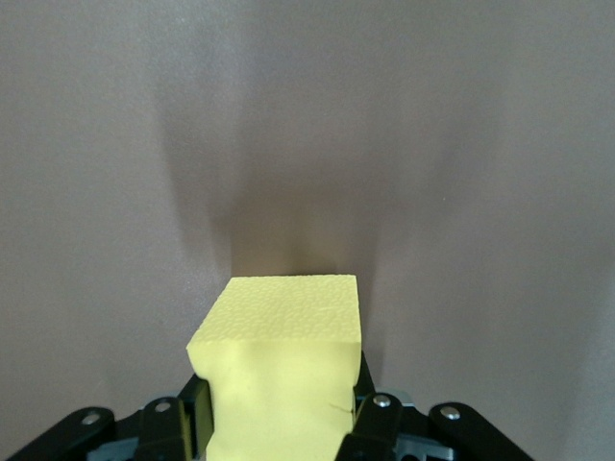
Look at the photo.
How far is the point at (96, 200) from where the picture was taken?
A. 6.4 in
B. 9.9 in
=> A
How far from the camera would you say the point at (256, 259) is?
A. 6.9 in
B. 3.4 in
=> A
Checking: how far is the point at (299, 312) from my camera right now?
A. 5.4 in
B. 20.2 in
C. 10.4 in
=> A
farther from camera: the point at (223, 72) or the point at (318, 403)?
A. the point at (318, 403)
B. the point at (223, 72)
=> B
Tell me the distance from the viewpoint to the point at (83, 324).
A. 1.8 in
B. 7.1 in
C. 3.6 in
=> B
distance camera the point at (278, 220)
A. 4.5 in
B. 6.7 in
=> B
